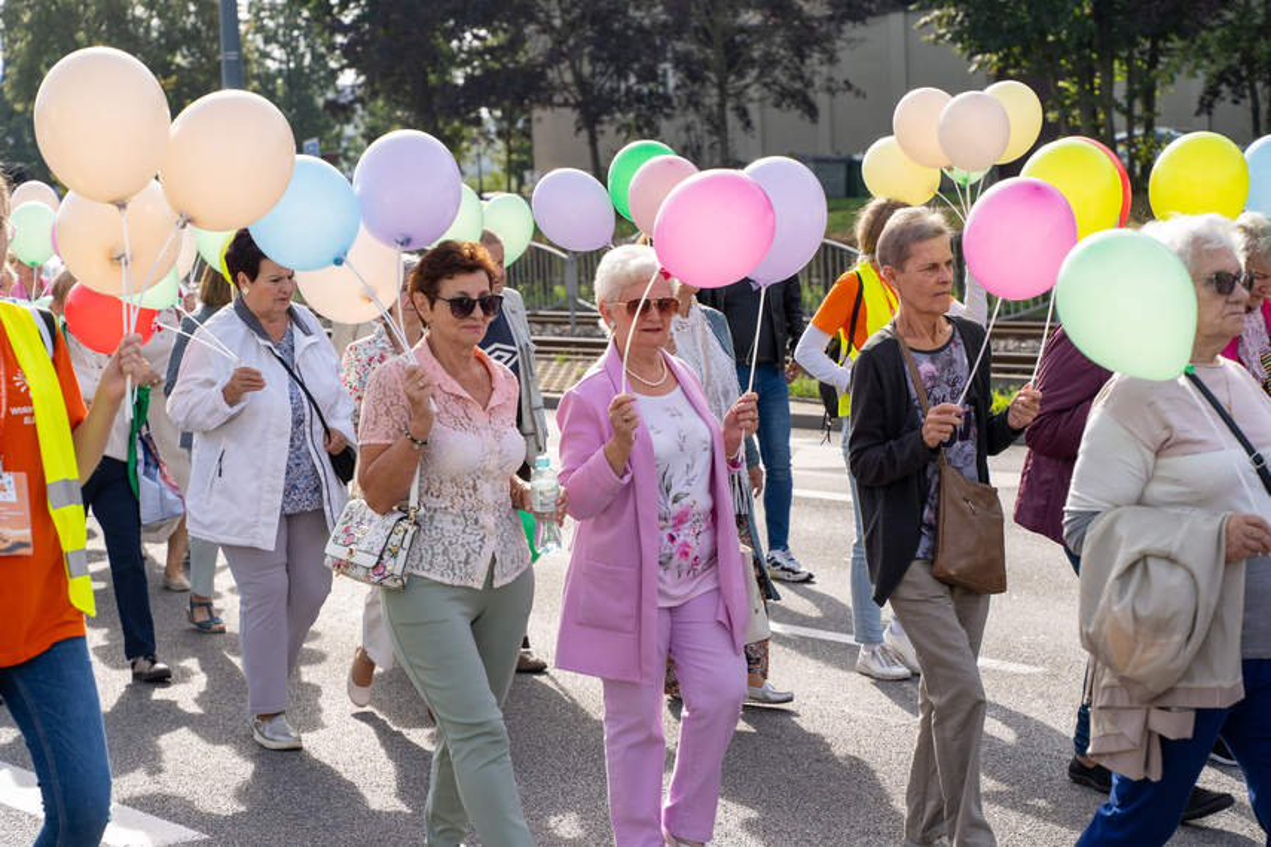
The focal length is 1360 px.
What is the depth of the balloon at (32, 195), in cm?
867.2
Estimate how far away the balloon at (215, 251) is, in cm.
576.0
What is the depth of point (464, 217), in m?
5.852
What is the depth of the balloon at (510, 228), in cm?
714.8
